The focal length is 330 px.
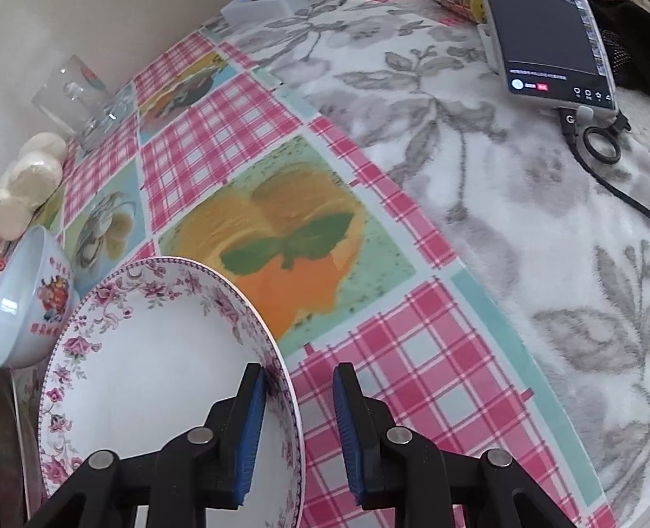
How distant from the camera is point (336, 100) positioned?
201 mm

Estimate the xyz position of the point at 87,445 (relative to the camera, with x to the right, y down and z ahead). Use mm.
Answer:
(-142, 108, 140)

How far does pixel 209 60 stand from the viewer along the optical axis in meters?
0.311

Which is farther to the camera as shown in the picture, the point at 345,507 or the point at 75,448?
the point at 75,448

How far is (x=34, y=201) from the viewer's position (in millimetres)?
323

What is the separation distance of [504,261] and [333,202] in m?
0.086

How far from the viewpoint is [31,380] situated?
19.7 cm

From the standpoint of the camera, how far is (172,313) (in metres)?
0.153

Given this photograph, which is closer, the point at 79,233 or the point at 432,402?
the point at 432,402

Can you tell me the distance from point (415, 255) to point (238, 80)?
9.03 inches

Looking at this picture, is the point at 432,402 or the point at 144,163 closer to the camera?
the point at 432,402

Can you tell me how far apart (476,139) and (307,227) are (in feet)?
0.334

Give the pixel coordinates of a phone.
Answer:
[541,1]

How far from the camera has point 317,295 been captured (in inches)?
5.73

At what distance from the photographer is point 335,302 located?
141 millimetres

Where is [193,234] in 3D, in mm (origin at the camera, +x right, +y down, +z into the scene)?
(-78, -19, 188)

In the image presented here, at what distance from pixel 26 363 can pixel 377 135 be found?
0.888 ft

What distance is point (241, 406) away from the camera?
0.289ft
